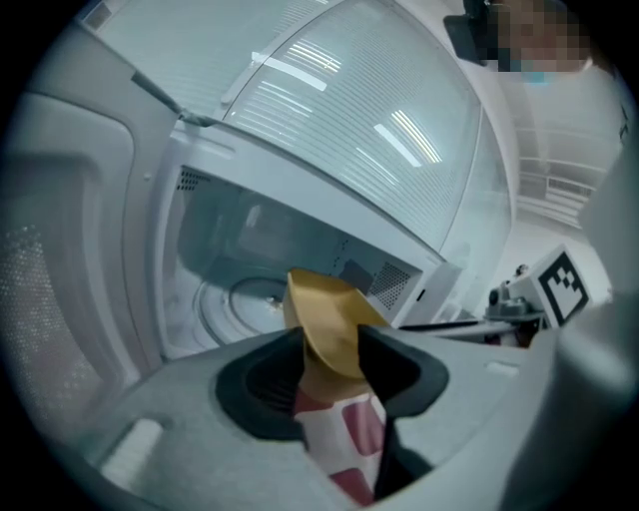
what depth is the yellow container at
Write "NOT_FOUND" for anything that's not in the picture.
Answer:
about 189 millimetres
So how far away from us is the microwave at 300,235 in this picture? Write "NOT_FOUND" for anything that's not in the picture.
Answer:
about 405 millimetres
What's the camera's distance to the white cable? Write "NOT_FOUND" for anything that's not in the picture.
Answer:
NOT_FOUND
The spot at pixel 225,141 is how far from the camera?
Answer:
about 75 millimetres
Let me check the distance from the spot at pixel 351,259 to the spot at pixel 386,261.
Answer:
about 110 millimetres
